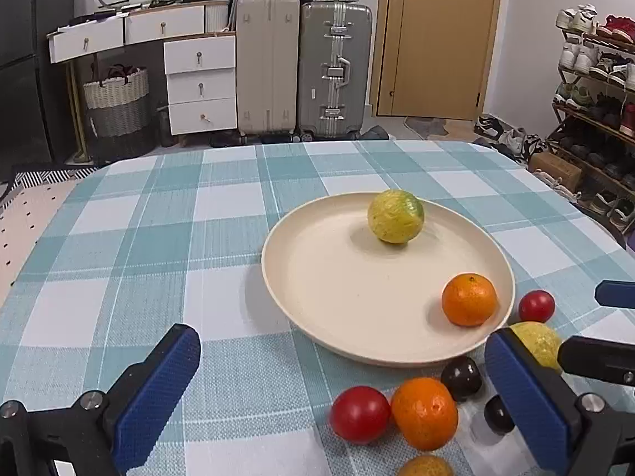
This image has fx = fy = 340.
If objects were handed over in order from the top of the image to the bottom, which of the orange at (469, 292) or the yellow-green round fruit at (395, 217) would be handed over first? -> The yellow-green round fruit
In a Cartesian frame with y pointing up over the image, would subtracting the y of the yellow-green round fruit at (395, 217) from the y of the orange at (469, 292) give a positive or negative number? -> Negative
